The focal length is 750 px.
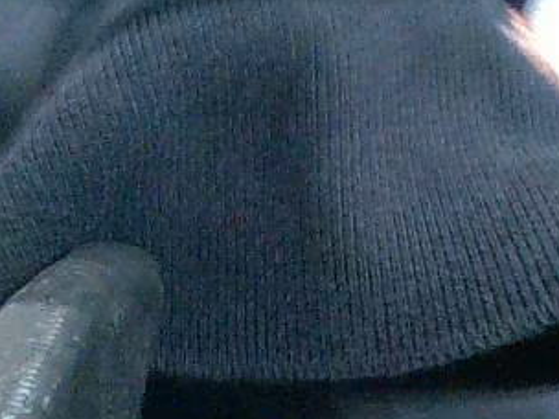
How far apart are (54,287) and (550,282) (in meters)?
0.06

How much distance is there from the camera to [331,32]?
122 millimetres

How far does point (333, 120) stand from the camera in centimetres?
11.5

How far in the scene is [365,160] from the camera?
0.11 m

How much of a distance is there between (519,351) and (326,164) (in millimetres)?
39

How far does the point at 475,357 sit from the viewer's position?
96mm

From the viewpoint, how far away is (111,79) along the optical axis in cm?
11.4

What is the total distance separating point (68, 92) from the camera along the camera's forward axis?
11.3 centimetres

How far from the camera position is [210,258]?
108mm

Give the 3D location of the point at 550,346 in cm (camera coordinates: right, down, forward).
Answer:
(3.5, 1.8, 9.4)

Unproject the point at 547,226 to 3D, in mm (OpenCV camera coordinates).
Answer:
(34, 2, 92)

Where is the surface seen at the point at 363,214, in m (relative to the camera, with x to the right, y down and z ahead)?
(0.012, 0.001, 0.105)

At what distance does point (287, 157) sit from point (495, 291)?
0.127 ft

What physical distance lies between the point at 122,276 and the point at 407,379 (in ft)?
0.14

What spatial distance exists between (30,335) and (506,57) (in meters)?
0.09

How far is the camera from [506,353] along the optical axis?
0.10 metres

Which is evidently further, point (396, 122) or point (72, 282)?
point (396, 122)

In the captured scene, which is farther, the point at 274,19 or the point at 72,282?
the point at 274,19

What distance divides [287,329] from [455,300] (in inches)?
0.91

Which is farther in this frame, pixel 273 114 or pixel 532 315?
pixel 273 114

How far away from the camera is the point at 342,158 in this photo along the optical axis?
4.39 inches
